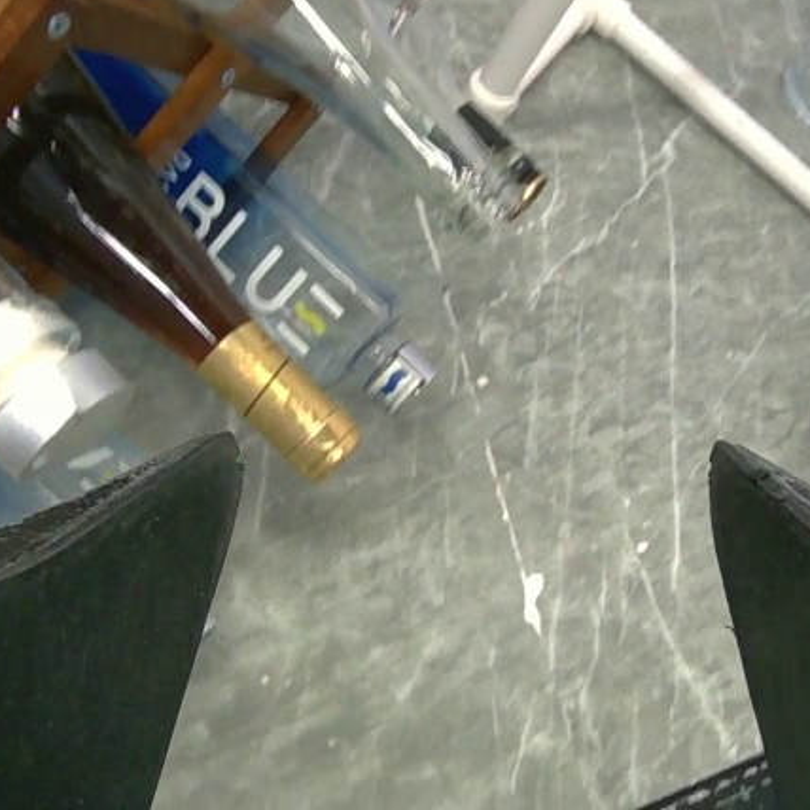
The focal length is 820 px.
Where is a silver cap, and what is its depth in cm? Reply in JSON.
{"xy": [63, 407], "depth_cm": 17.5}
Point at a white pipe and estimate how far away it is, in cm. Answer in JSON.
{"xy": [621, 25], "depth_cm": 66.4}
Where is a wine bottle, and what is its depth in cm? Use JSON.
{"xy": [63, 186], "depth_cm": 28.8}
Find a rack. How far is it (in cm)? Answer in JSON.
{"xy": [48, 14], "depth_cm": 23.0}
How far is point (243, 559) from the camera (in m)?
0.410
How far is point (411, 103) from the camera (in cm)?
28.8
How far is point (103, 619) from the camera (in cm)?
10.0
